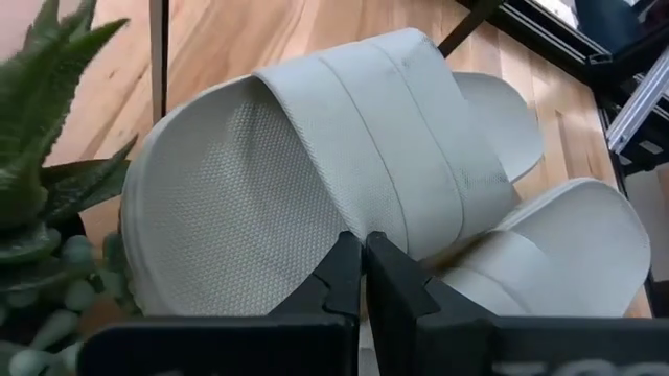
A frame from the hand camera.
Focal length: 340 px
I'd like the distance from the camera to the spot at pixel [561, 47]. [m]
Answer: 0.442
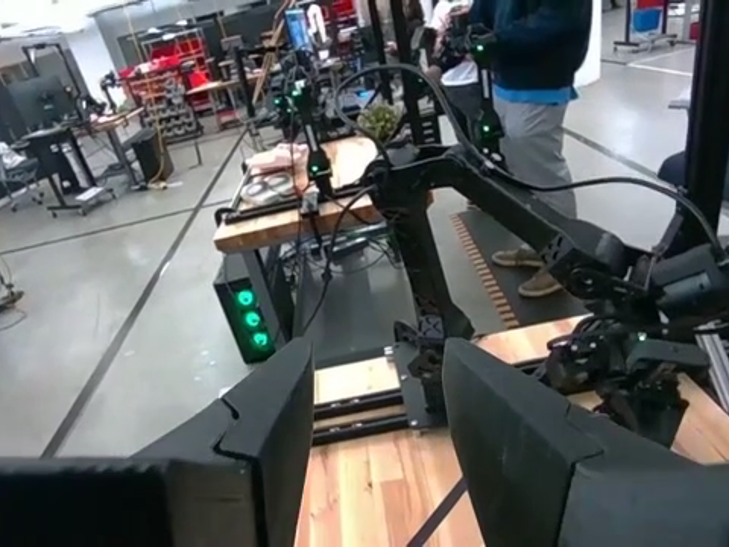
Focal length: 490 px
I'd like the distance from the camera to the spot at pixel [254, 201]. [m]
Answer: 1.948
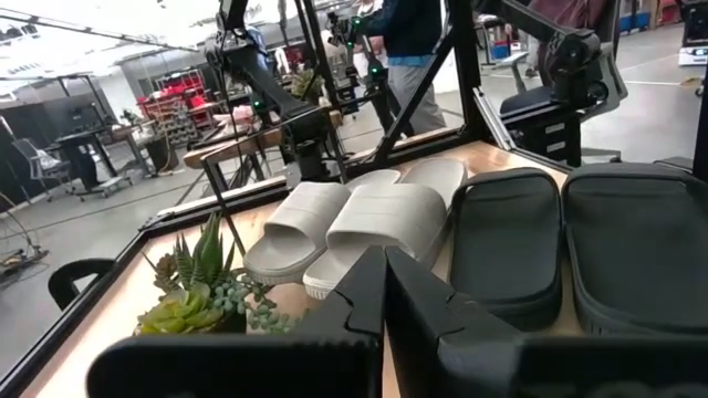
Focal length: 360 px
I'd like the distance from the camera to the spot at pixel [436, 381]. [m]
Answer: 0.061
